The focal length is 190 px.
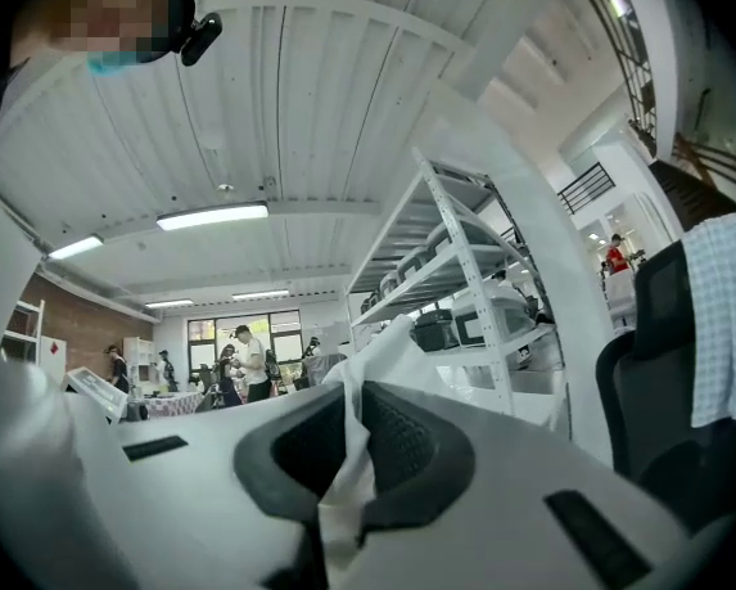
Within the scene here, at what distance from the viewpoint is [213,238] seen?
2225 millimetres

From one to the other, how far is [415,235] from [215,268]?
3445 mm

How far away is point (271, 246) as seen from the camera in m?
2.802

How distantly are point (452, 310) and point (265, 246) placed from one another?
2863 mm

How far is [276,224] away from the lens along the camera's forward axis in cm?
236.3

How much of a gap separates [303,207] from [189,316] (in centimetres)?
448.2

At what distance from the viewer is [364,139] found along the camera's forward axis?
1.473 m

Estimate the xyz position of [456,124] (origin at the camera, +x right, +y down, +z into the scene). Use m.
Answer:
(0.587, -1.107, 0.954)

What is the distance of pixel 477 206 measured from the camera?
1.120 m

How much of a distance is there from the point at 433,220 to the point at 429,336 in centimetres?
75.0

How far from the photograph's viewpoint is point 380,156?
1690 mm

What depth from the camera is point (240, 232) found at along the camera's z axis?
7.528 feet

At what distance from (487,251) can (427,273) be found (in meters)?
0.288

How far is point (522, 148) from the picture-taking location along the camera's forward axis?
0.743 meters

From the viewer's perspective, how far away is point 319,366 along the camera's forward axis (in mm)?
1207

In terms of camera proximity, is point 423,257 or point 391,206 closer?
point 423,257

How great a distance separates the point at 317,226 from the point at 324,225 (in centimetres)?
9.4

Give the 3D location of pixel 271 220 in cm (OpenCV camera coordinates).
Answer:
(-124.9, -96.6, 226.3)

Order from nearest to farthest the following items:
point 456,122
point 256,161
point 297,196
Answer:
point 456,122 → point 256,161 → point 297,196

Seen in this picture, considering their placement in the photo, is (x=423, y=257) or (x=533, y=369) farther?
(x=533, y=369)

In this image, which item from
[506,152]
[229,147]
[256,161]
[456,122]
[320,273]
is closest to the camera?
[506,152]

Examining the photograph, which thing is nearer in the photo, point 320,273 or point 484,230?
point 484,230

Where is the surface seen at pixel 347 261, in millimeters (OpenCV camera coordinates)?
(-422, -687, 3935)
